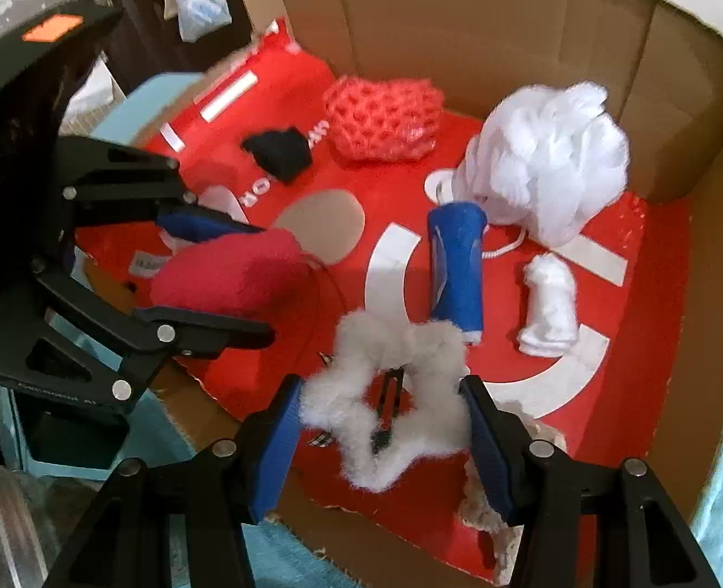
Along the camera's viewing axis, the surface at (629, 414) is 11.3 cm out.
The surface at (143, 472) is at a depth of 6.3 cm.
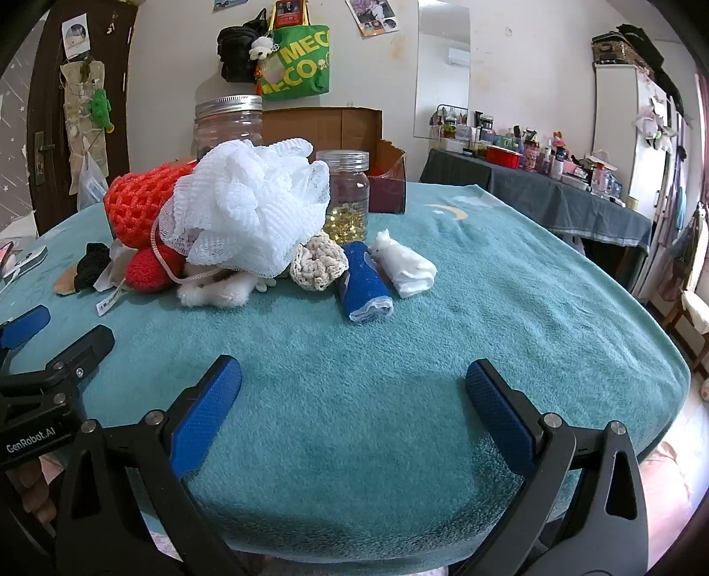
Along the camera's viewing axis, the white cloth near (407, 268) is 15.8 cm out.
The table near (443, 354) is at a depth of 12.2 cm.
